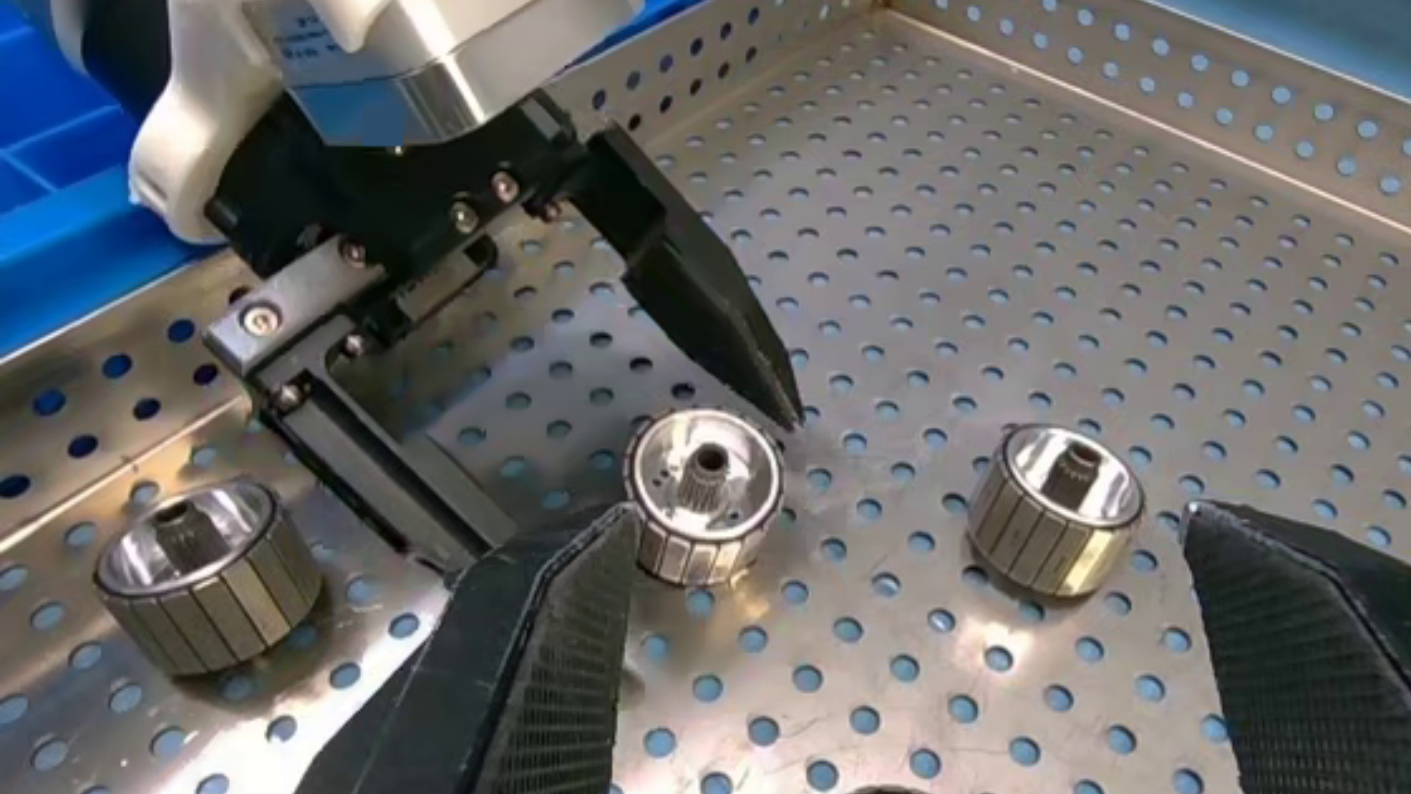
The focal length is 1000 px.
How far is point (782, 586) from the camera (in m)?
0.228
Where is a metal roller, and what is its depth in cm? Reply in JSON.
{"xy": [210, 578], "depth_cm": 18.7}
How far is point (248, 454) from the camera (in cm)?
24.1
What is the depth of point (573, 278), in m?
0.288
